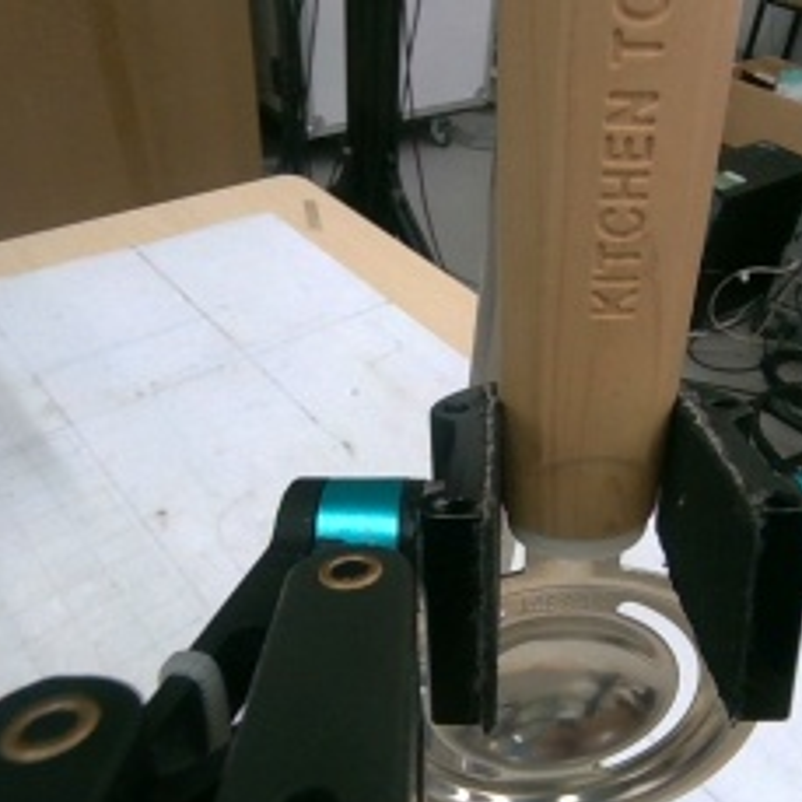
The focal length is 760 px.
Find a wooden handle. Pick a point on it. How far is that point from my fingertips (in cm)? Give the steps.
Where the fingertips would meet: pixel (563, 464), depth ~ 11.2 cm
Wooden handle: pixel (614, 64), depth ~ 7.9 cm
Forward = object depth - fingertip depth = 7.9 - 11.2 = -3.3 cm
Right of the fingertips ~ 0.3 cm
Down from the fingertips ~ -4.3 cm
Distance = sqrt(forward**2 + right**2 + down**2) = sqrt((-3.3)**2 + 0.3**2 + (-4.3)**2) = 5.4 cm
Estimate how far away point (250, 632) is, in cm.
7.1
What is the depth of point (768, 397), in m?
1.639
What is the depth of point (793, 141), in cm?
245.0
